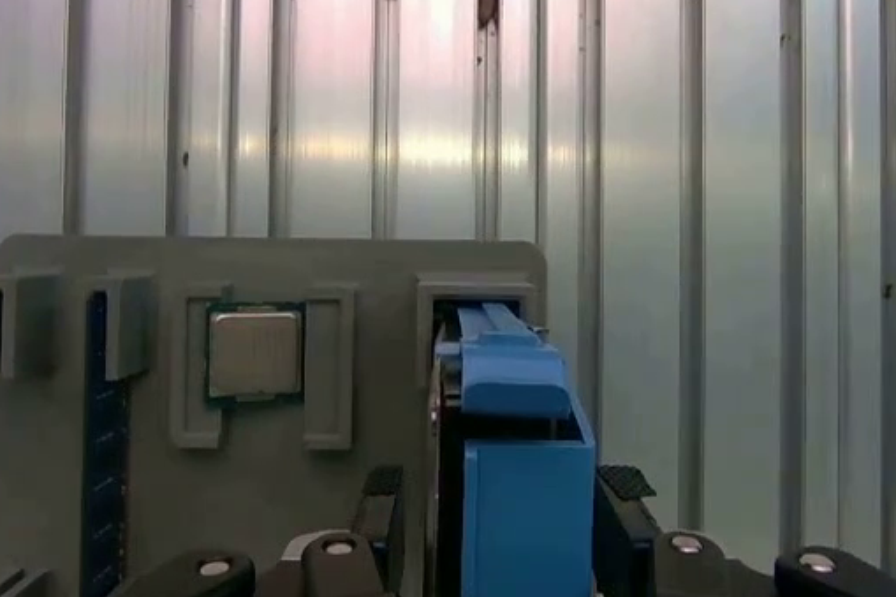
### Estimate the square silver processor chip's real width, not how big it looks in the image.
31mm

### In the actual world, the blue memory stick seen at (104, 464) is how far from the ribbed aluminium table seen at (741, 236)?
249mm

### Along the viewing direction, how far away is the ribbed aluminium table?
272mm

